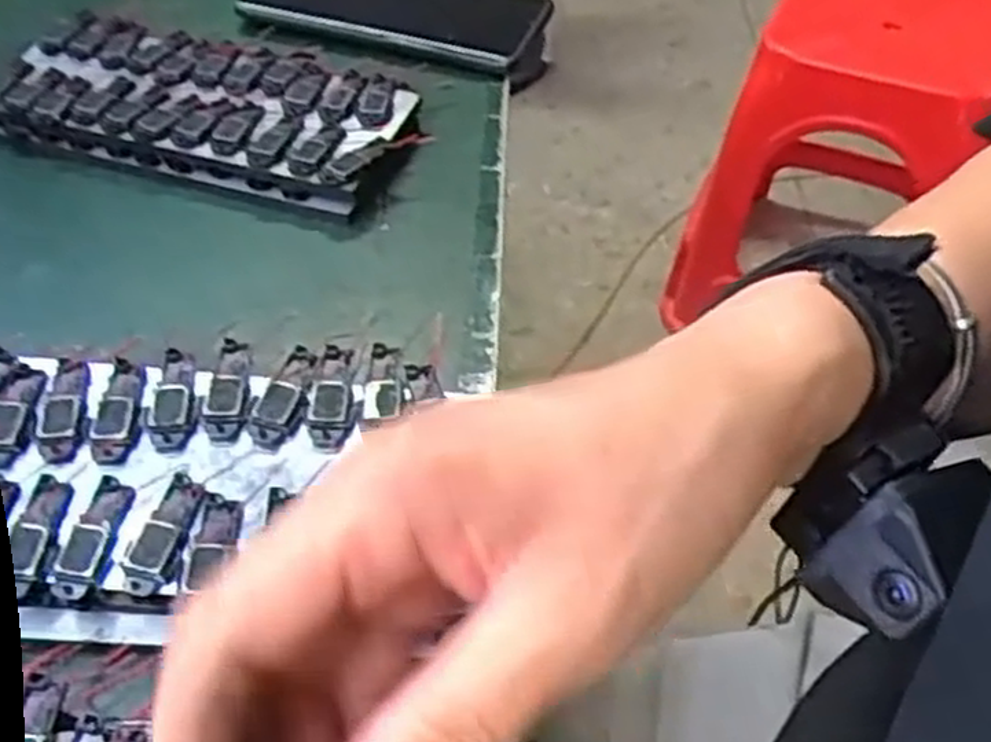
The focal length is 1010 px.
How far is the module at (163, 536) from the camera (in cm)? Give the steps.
Opposite edges: (185, 474), (135, 597)
Actual span ≈ 4.1 cm
Apparent span = sqrt((185 - 135)^2 + (597 - 474)^2) = 133 px
Depth = focal length * actual span / apparent span = 1010 * 4.1 / 133 = 31.1 cm
